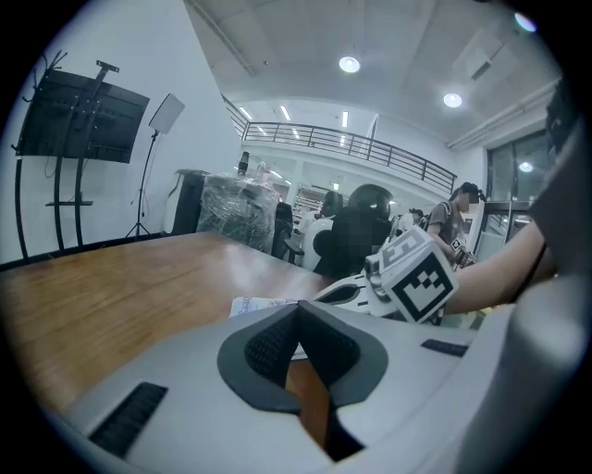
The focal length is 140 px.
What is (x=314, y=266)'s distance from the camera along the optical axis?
88.3 cm

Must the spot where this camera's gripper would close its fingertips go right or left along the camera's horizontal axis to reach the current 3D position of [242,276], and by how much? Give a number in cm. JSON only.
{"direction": "left", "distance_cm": 14.7}

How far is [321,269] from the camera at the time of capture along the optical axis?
2.704 feet

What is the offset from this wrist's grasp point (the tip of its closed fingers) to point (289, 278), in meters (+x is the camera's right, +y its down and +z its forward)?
(-0.031, 0.072, 0.291)

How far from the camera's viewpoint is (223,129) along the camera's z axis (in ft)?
6.66

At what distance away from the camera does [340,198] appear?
1256 mm

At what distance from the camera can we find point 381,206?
69.5cm

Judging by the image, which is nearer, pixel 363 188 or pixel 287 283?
pixel 287 283

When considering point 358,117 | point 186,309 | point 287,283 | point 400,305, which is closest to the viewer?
point 400,305

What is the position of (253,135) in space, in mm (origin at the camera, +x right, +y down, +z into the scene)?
(-1669, -3825, 4547)

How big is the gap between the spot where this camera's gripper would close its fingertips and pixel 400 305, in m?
0.09

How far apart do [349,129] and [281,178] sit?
12.172 ft

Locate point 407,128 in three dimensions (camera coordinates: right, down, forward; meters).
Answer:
(3.988, -3.911, 3.530)

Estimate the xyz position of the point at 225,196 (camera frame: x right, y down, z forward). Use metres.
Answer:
(-0.554, -0.299, 0.981)

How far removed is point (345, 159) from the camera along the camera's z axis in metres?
3.70

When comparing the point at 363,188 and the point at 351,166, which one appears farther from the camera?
the point at 351,166

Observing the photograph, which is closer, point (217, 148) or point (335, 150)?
point (217, 148)

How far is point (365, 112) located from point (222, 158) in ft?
17.57

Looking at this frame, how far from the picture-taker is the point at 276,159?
4.56 metres

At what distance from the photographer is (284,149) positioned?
404.3 centimetres

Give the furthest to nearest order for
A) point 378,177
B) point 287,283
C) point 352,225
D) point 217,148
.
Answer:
1. point 378,177
2. point 217,148
3. point 352,225
4. point 287,283

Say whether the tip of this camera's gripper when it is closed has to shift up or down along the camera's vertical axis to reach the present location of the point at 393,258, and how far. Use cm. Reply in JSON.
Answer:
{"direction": "up", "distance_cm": 2.8}

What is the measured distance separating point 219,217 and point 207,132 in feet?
6.22

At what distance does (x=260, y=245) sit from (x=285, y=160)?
406.1cm

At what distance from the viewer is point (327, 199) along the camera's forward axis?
1.27m

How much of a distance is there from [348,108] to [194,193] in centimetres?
609.5

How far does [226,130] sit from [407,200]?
220.06 inches
